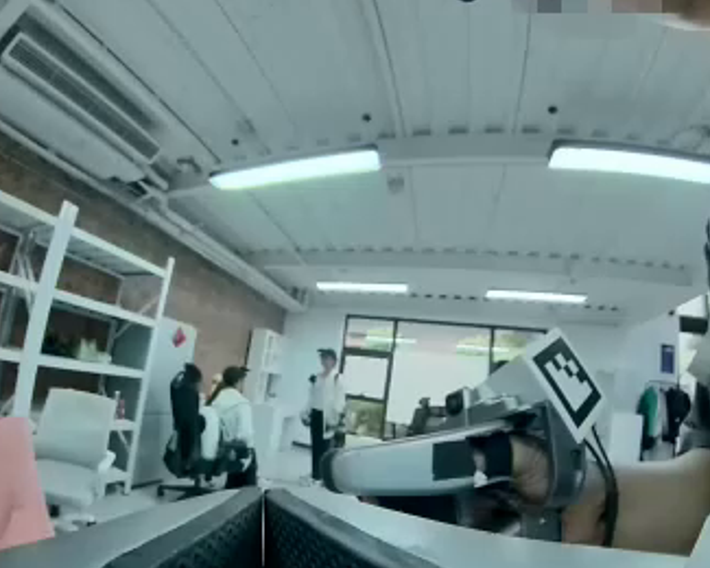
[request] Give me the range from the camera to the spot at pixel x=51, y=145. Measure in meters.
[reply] 1.756
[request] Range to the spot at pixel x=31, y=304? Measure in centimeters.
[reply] 136.8
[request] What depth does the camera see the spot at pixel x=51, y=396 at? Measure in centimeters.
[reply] 135.7
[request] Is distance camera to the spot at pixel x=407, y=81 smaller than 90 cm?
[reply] No
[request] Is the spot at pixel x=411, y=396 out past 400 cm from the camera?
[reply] Yes
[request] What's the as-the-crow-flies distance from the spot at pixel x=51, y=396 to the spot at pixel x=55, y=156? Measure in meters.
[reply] 1.840
